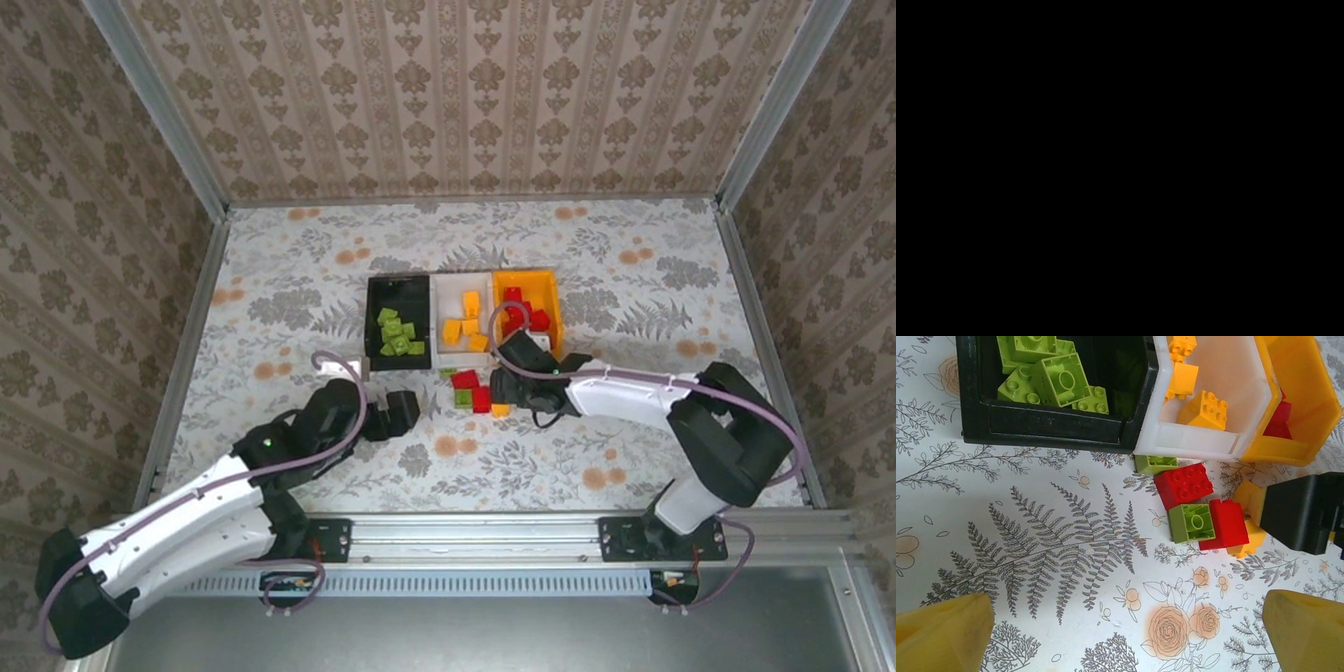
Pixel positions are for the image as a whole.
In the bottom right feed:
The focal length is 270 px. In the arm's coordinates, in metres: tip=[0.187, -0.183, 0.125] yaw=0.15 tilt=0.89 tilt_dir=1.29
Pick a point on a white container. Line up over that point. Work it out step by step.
White container: pixel (1197, 441)
Spot straight below the gripper: (1051, 601)
Gap right in the picture ~ 0.107 m
Gap up in the picture ~ 0.132 m
Picture right, in the arm's axes = (cos(yaw), sin(yaw)) = (cos(0.15), sin(0.15)) = (0.989, 0.149)
Picture up, in the arm's axes = (-sin(yaw), cos(yaw)) = (-0.149, 0.989)
Move = gap right * picture right + gap up * picture up = 0.107 * (0.989, 0.149) + 0.132 * (-0.149, 0.989) = (0.086, 0.146) m
New position = tip + move = (0.187, -0.183) + (0.086, 0.146) = (0.273, -0.037) m
Distance to move = sqrt(0.086**2 + 0.146**2) = 0.169 m
Lined up already (within 0.02 m)? 0.169 >= 0.02, so no
